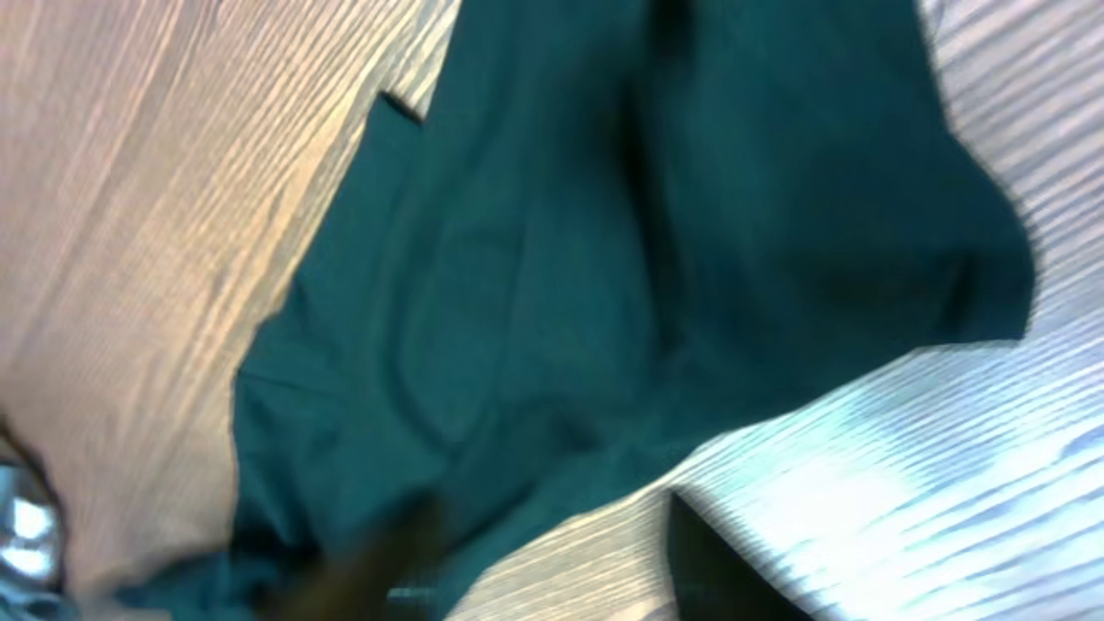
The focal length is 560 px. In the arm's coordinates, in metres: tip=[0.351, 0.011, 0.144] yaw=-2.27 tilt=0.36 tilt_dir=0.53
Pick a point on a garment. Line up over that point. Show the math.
Garment: at (683, 218)
Going straight down, the gripper lands at: (671, 292)
Error right in the picture ≈ 0.003 m
Error up in the picture ≈ 0.030 m
Picture right, in the arm's axes = (cos(yaw), sin(yaw)) = (cos(-2.27), sin(-2.27)) = (-0.644, -0.765)
Picture up, in the arm's axes = (-sin(yaw), cos(yaw)) = (0.765, -0.644)
Move = error right × picture right + error up × picture up = 0.003 × (-0.644, -0.765) + 0.030 × (0.765, -0.644) = (0.021, -0.022) m
Target = tip + move = (0.351, 0.011) + (0.021, -0.022) = (0.372, -0.011) m
Distance to move = √(0.021² + (-0.022)²) = 0.030 m
Lined up to begin with (within 0.02 m)? 0.030 ≥ 0.02, so no
